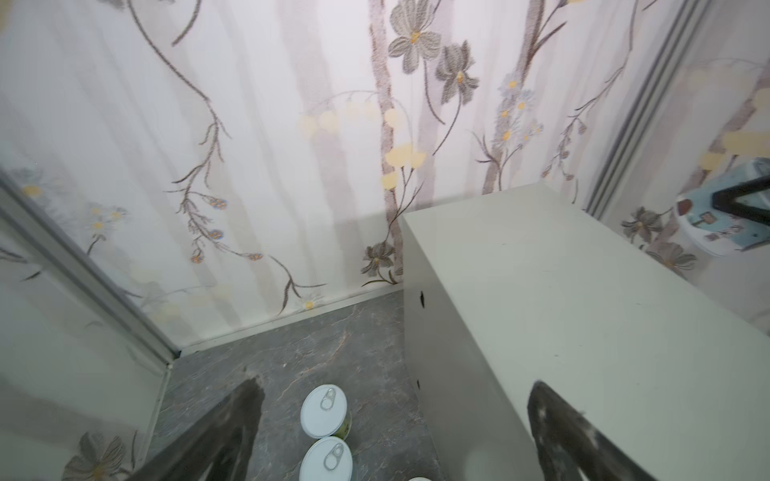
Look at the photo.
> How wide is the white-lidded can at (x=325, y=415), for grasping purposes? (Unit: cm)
8.0
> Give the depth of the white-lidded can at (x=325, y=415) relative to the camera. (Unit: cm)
43.7
